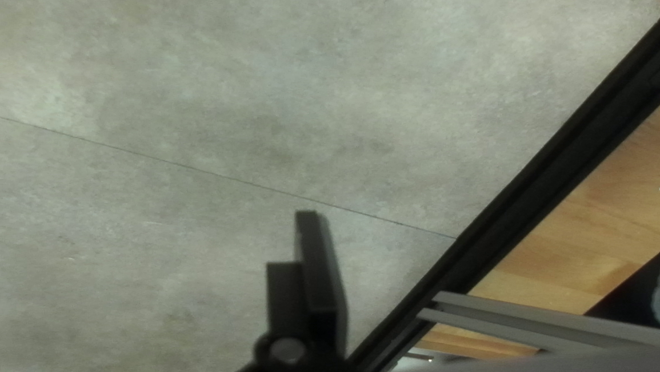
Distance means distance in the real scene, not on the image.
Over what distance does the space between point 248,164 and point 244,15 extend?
0.266ft

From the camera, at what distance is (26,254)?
32.5cm

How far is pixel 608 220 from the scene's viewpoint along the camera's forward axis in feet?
1.310

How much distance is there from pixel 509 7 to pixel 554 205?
0.120 m

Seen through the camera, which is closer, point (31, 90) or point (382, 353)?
point (31, 90)

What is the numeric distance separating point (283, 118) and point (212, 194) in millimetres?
58

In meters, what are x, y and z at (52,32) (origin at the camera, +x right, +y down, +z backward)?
(-0.114, -0.063, -0.247)

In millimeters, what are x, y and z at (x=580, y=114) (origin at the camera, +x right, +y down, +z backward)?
(126, -36, -328)

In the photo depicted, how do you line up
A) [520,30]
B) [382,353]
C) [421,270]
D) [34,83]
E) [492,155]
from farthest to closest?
[382,353]
[421,270]
[492,155]
[520,30]
[34,83]

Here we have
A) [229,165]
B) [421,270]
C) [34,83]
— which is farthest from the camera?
[421,270]

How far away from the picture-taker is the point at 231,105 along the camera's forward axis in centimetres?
28.7

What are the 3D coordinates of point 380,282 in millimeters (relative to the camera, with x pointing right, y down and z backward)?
(32, 62, -397)

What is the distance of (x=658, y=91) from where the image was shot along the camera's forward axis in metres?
0.304

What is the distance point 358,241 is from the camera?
36.7 cm

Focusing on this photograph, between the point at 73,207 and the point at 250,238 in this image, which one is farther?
the point at 250,238

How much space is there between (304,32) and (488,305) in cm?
18.6

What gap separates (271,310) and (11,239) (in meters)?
0.248

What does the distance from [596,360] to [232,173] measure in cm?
24.7

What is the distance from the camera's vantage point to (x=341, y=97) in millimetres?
296

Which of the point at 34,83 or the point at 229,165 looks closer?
the point at 34,83

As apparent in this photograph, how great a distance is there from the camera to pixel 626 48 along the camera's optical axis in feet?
1.010

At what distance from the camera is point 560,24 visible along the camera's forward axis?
292 mm

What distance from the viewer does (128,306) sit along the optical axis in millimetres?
370
